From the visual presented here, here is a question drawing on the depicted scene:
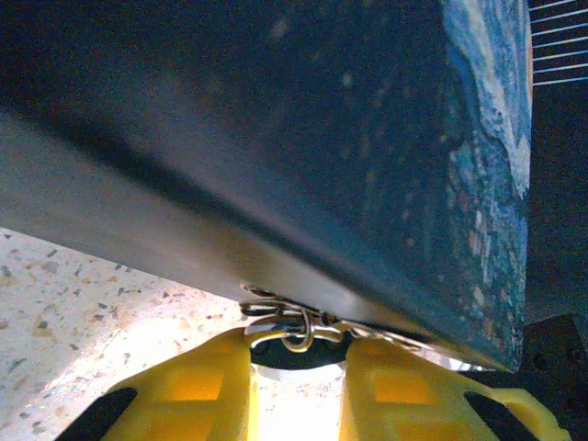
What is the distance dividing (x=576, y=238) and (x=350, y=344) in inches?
25.15

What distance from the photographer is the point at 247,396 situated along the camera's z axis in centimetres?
6.2

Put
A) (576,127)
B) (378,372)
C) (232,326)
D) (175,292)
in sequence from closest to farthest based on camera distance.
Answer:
(378,372), (175,292), (232,326), (576,127)

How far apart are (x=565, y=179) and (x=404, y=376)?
2.080 ft

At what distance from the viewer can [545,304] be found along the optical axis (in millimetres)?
593

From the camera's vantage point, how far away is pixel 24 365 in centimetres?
8.4

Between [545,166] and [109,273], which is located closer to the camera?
[109,273]

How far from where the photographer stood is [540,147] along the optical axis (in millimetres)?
565

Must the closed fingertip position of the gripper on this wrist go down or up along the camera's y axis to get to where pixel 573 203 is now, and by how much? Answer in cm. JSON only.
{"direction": "up", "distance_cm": 6.0}

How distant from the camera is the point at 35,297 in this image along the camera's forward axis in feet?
0.278

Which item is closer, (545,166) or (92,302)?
(92,302)

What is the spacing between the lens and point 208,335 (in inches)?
4.95

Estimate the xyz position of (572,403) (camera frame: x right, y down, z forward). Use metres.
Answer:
(0.104, 0.069, 0.132)

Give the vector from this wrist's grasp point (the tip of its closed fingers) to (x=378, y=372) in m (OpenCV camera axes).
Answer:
(0.015, -0.005, -0.024)

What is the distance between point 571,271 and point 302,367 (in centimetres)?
65.2

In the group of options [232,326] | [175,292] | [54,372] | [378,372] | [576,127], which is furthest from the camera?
[576,127]

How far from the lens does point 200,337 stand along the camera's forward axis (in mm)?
123

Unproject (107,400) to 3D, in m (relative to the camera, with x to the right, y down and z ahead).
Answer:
(-0.032, 0.031, 0.060)

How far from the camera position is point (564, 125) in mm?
541

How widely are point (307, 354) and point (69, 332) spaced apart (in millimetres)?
61

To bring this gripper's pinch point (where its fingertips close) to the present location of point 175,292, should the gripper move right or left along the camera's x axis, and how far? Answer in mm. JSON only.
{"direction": "left", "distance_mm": 39}

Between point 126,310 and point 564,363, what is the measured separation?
166 millimetres

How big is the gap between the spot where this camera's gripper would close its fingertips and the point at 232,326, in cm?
4.8

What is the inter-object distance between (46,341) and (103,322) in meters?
0.014

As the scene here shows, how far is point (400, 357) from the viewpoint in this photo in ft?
0.247

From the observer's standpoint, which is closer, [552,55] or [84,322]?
[84,322]

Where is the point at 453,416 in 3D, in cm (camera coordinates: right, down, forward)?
(2.5, 3.1, 5.7)
